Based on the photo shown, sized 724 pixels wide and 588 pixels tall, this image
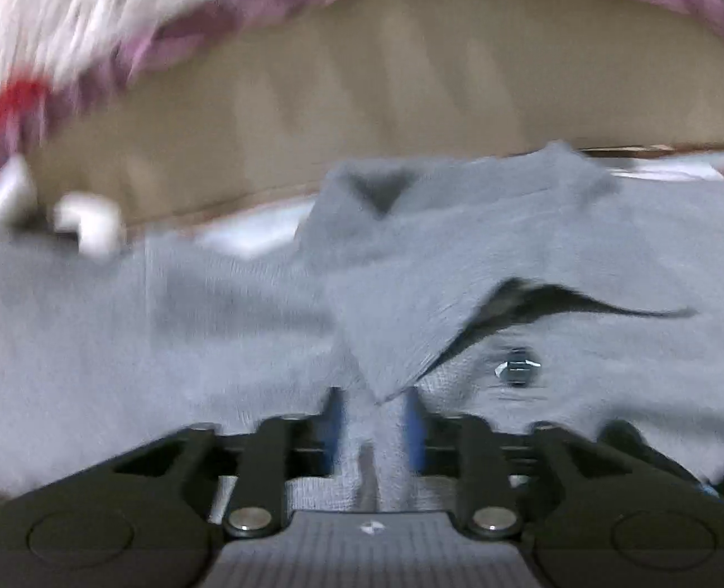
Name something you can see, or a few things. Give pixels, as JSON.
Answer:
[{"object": "grey knit garment", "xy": [531, 268]}, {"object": "dark button", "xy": [518, 373]}]

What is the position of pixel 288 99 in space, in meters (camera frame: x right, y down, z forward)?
(-0.073, -0.194, 0.381)

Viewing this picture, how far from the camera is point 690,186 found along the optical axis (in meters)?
0.266

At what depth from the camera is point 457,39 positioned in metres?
0.320

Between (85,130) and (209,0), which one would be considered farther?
(85,130)

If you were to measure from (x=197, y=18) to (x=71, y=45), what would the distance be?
0.560 feet

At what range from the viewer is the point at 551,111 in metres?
0.348

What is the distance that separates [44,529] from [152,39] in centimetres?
43.6

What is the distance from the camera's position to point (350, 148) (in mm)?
412

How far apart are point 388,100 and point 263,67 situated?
0.418 feet

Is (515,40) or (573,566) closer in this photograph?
(573,566)

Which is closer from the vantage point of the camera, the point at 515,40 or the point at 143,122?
the point at 515,40

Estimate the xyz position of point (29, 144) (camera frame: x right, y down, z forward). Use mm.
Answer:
(-455, -212, 409)

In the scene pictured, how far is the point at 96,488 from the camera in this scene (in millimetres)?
62

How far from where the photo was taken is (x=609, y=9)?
10.33 inches

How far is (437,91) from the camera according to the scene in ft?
1.177

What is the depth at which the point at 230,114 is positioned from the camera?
1.299ft

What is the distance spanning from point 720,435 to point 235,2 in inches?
18.29
